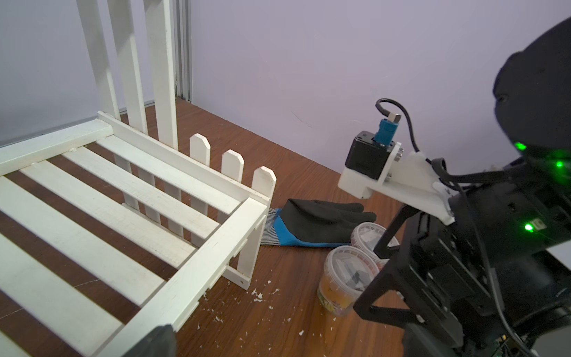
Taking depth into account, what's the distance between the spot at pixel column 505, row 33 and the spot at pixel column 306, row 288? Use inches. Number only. 20.1
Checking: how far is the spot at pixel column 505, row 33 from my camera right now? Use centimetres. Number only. 41.7
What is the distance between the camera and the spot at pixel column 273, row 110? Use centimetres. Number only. 62.9
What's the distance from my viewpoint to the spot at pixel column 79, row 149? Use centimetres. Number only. 22.7
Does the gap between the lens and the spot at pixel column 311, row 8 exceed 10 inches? Yes.
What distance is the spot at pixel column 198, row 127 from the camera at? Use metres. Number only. 0.584
